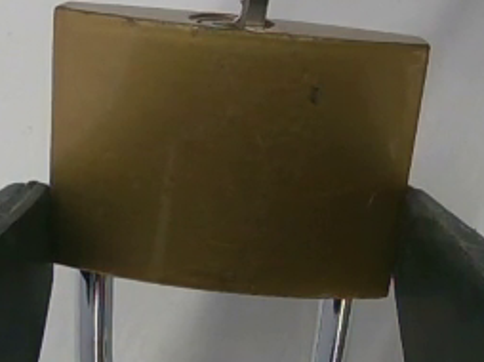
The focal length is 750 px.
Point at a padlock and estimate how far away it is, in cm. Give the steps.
Position in the image: (231, 159)
Endpoints: (51, 137), (408, 170)
Span in pixels = √((408 - 51)² + (170 - 137)²) = 359 px
Physical span ≈ 6.5 cm
Distance = focal length · physical span / span in pixels = 750 · 6.5 / 359 = 13.6 cm
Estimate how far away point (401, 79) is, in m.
0.13
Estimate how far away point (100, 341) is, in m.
0.15
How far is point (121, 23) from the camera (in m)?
0.13
